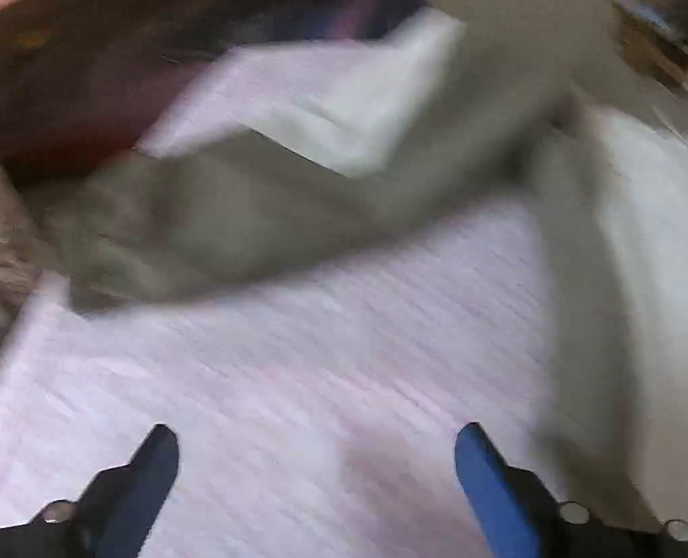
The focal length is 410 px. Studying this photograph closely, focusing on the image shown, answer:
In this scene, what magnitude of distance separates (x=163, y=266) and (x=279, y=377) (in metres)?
0.10

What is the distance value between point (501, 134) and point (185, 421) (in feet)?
0.85

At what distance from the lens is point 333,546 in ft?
0.46

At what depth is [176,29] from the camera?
141.0 centimetres

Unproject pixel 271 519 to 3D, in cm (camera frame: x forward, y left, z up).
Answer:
(14.6, 2.9, -9.7)

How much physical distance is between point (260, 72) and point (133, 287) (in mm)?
342

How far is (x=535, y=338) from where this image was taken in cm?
20.1

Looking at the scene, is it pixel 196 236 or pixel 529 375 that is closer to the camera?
pixel 529 375

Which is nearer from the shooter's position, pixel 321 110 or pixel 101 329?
pixel 101 329

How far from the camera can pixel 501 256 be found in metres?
0.24

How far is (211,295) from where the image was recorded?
0.23m

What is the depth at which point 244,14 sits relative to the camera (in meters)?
1.43

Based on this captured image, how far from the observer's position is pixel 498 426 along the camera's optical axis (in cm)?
17.1

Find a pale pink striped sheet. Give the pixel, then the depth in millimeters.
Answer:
[285,429], 173 millimeters

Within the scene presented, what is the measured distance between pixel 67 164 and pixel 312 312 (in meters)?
1.94

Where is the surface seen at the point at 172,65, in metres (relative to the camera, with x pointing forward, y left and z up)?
(1.230, 0.582, 0.771)

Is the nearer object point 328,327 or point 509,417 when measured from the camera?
point 509,417

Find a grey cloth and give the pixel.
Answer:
(205,228)

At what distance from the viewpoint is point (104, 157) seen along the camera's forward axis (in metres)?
1.54
